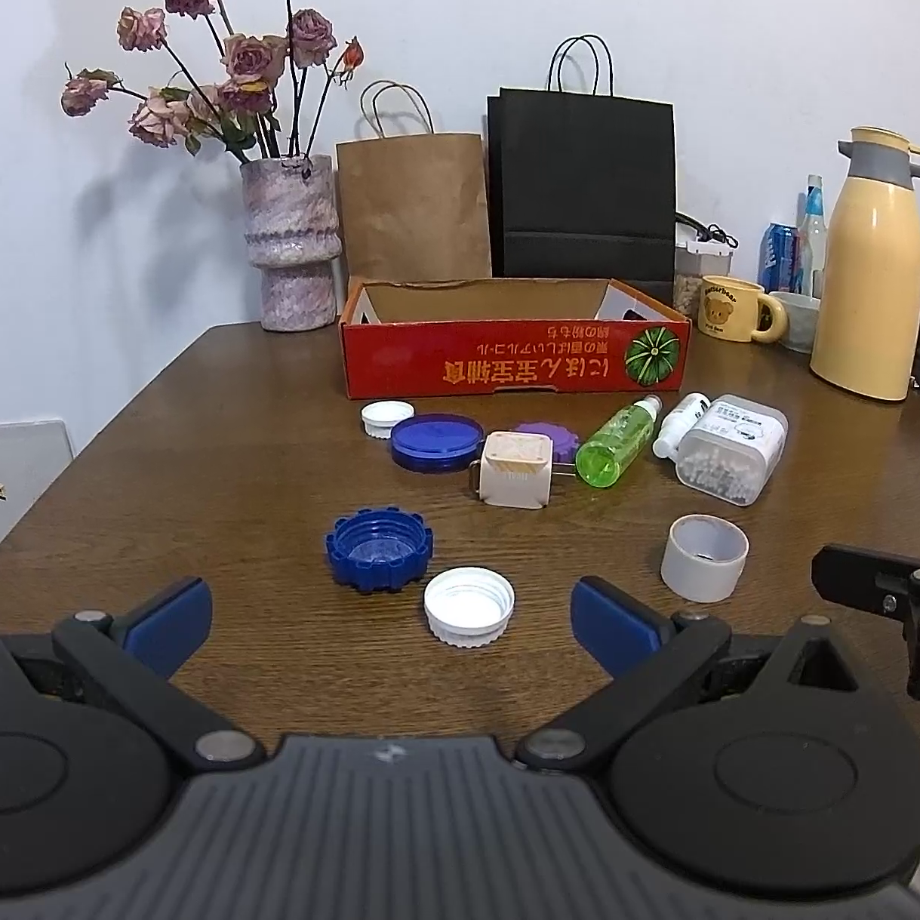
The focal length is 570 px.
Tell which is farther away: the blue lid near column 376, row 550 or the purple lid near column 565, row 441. the purple lid
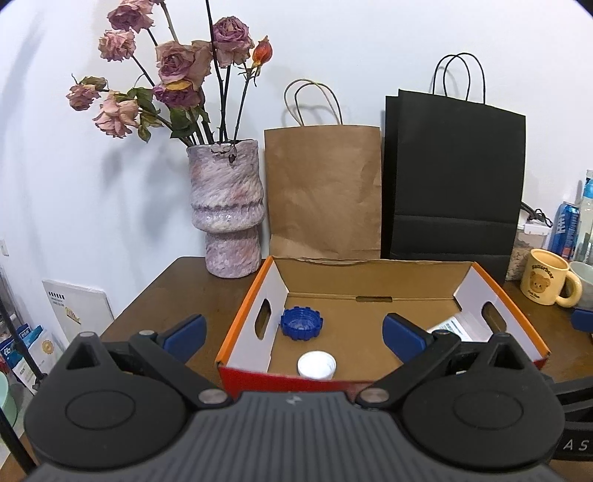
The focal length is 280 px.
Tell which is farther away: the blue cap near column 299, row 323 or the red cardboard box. the red cardboard box
